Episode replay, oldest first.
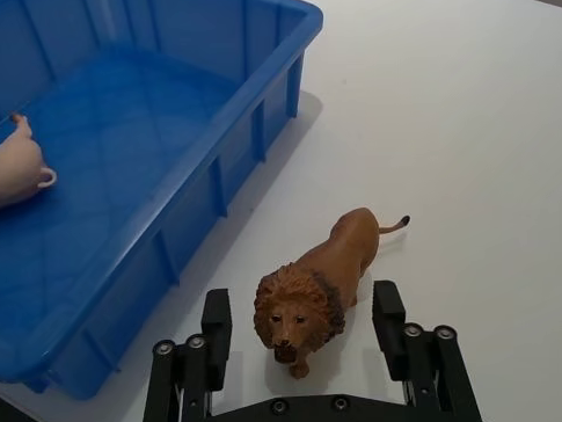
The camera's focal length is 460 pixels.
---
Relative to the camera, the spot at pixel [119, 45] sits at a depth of 0.34m.
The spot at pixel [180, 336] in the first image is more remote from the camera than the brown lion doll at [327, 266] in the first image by 0.03m.
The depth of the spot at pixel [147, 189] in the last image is 0.26m.
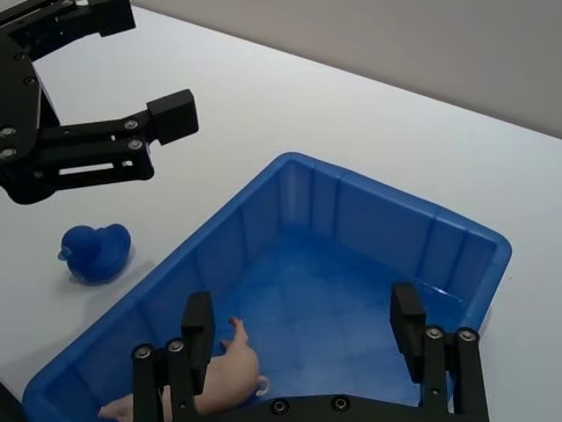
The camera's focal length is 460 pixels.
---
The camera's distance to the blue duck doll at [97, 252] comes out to 0.35m.
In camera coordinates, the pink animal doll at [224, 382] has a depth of 0.27m.
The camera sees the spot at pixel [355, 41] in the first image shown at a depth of 0.37m.
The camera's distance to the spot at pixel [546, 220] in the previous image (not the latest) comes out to 0.27m.
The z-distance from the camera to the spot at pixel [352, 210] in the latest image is 0.35m.
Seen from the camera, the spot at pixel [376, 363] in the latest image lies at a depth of 0.31m.
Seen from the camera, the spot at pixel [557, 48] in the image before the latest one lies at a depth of 0.38m.
